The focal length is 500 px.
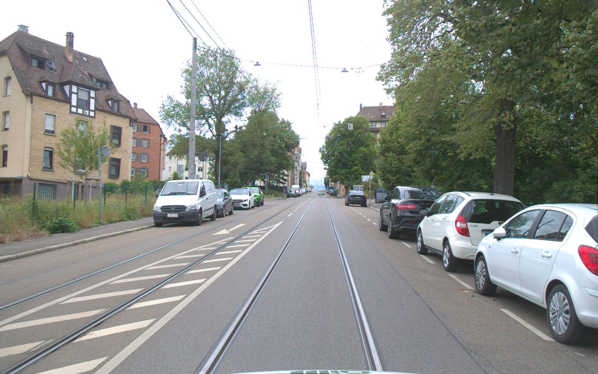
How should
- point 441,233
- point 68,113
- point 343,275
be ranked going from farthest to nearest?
point 68,113 → point 441,233 → point 343,275

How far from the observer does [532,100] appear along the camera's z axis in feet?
38.4

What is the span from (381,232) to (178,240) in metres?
7.43

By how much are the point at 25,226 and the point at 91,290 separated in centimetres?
879

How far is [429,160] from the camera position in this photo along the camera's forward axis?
29942 millimetres

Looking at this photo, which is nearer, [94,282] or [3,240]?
[94,282]

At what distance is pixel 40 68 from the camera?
4784cm

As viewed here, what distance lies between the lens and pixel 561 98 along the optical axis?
11408 millimetres

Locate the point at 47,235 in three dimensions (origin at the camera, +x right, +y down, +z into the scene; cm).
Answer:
(-776, 150, 1524)

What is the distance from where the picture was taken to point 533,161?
1103 inches

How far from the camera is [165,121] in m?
71.2

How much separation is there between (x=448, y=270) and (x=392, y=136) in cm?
3530

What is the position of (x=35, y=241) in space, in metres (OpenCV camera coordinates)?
(-7.36, 1.51, 13.82)

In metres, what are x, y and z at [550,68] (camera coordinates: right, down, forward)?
(5.16, -2.30, 10.55)

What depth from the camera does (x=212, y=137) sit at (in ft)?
220

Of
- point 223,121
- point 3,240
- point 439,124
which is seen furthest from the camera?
point 223,121

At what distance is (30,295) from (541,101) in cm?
1083

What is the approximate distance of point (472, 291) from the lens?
315 inches

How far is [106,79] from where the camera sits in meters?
55.2

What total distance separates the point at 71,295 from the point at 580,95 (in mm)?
8896

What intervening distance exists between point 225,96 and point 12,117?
29.0 meters

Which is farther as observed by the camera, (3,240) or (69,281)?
(3,240)
